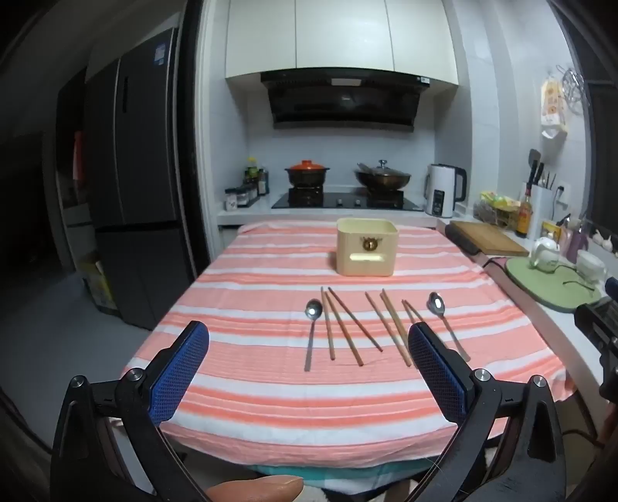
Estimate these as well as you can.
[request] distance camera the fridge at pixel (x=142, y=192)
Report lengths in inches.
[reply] 38.9 in
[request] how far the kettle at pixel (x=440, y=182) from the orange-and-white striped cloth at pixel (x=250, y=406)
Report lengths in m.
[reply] 1.077 m
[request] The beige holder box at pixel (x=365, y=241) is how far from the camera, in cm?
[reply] 58.8 cm
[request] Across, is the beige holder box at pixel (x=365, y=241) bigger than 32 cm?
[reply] No
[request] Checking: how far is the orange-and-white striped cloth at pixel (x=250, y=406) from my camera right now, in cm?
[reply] 28.4 cm
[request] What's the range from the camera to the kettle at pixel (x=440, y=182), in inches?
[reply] 36.0 in
